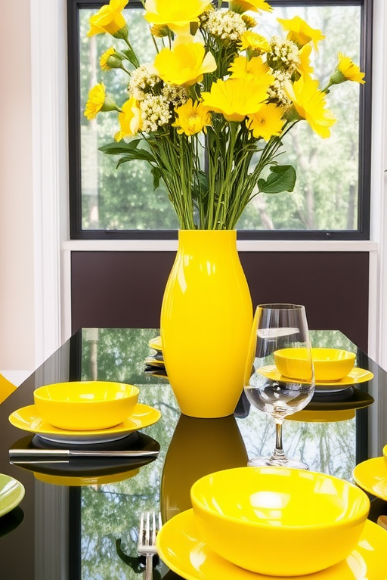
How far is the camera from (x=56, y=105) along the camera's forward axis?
4.24 meters

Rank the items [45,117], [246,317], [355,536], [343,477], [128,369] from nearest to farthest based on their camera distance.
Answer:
1. [355,536]
2. [343,477]
3. [246,317]
4. [128,369]
5. [45,117]

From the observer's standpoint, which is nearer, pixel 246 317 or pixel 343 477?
pixel 343 477

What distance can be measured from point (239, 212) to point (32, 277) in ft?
10.9

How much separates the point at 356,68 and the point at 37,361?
3.56 m

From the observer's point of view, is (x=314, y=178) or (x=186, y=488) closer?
(x=186, y=488)

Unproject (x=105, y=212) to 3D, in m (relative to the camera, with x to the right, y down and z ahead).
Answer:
(-0.51, -0.45, 4.56)

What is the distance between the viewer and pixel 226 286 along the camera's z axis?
3.88 feet

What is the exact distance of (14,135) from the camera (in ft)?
14.1

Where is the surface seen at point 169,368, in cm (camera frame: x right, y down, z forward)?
(-4, 12, 122)

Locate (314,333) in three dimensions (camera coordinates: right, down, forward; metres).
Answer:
(0.33, 0.12, 2.16)

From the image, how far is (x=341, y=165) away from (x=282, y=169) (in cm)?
350

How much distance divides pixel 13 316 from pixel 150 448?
11.4 ft

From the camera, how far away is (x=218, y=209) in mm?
1191

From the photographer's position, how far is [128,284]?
4.41 m

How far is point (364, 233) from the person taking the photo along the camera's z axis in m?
4.53

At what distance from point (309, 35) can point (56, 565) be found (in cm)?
77

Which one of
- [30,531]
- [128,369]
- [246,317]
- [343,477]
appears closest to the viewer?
[30,531]

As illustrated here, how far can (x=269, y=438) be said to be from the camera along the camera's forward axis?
1124 mm

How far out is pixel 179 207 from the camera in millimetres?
1206

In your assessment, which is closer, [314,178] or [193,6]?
[193,6]

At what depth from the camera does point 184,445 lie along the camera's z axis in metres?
1.10

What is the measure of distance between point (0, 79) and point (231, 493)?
154 inches
